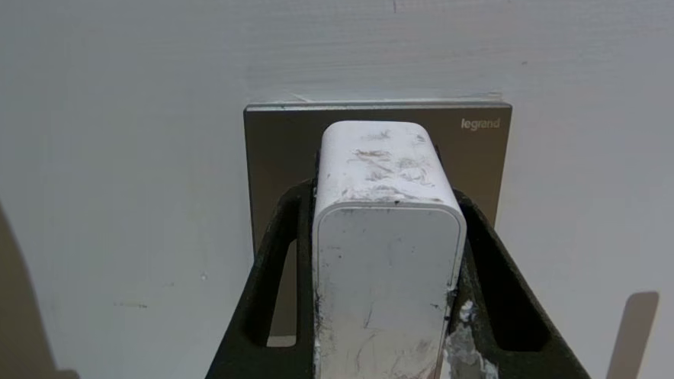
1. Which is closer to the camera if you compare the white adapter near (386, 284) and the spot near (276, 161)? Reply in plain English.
Going with the white adapter.
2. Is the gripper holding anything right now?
Yes, it has a scuffed white block, which looks like a power adapter, between its dark fingers.
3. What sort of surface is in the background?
A plain pale wall
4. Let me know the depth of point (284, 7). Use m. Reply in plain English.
Looks like 0.164 meters.
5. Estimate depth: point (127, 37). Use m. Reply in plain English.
0.166 meters from the camera.
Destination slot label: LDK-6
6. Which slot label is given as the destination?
LDK-6
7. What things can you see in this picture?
A white adapter-like block, a metallic wall plate, dark gripper fingers and a wall
